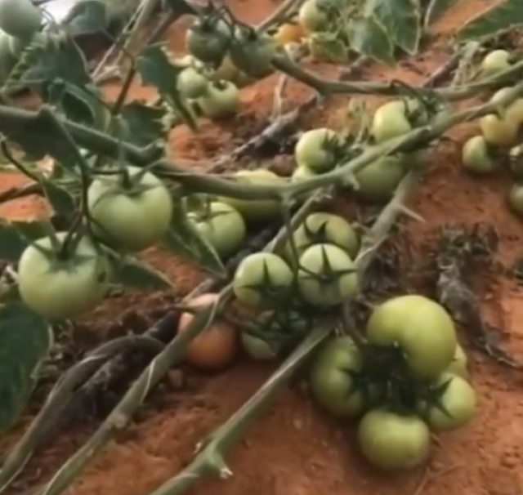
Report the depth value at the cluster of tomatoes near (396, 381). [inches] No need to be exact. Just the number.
52

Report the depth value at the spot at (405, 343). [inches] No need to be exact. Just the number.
51

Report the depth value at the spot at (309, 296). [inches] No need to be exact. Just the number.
52

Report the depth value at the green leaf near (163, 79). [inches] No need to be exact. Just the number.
49

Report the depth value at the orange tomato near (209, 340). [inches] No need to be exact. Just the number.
55

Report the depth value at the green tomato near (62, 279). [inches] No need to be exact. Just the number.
41

